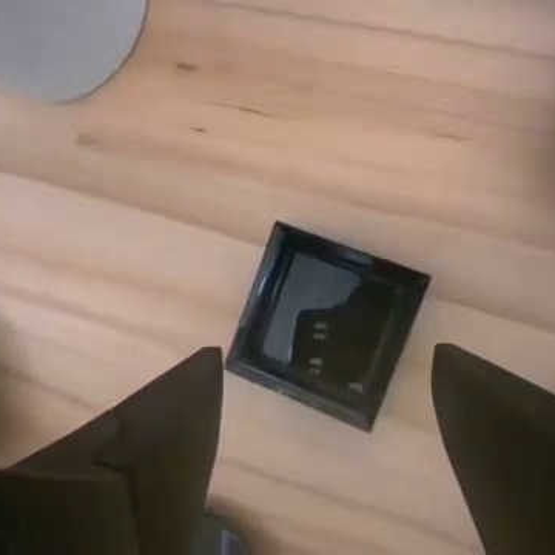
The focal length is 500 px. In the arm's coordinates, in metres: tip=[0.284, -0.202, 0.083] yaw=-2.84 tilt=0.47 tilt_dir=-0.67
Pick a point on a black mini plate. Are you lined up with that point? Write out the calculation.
Black mini plate: at (335, 299)
Where the gripper would land: (375, 335)
Offset right in the picture ≈ -0.017 m
Offset up in the picture ≈ 0.014 m
Picture right, in the arm's axes = (cos(yaw), sin(yaw)) = (cos(-2.84), sin(-2.84)) = (-0.955, -0.297)
Picture up, in the arm's axes = (-sin(yaw), cos(yaw)) = (0.297, -0.955)
Move = offset right × picture right + offset up × picture up = -0.017 × (-0.955, -0.297) + 0.014 × (0.297, -0.955) = (0.020, -0.008) m
New position = tip + move = (0.284, -0.202) + (0.020, -0.008) = (0.304, -0.210) m
Length of the move = √(0.020² + (-0.008)²) = 0.022 m
Lined up (within 0.02 m)? 0.022 ≥ 0.02, so no
